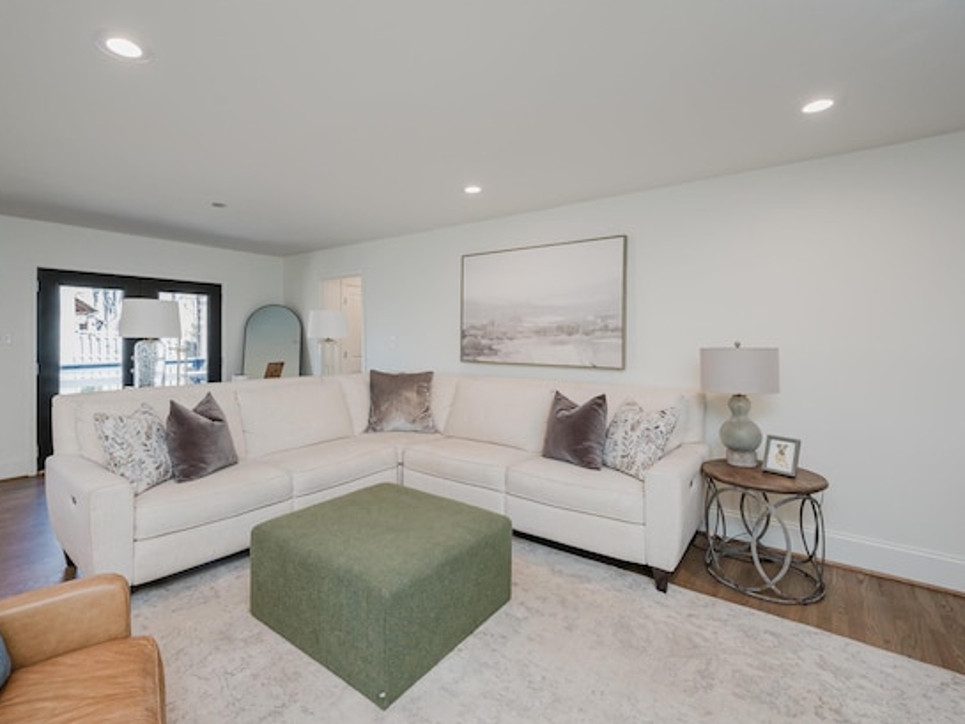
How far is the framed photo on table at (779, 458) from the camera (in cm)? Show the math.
Endpoints: (783, 436), (778, 474)
Actual size ≈ 21.1 cm
Size in pixels = √((783 - 778)² + (474 - 436)²) = 38 px
Focal length ≈ 480 px
Depth = focal length × actual size / size in pixels = 480 × 21.1 / 38 = 266.5 cm
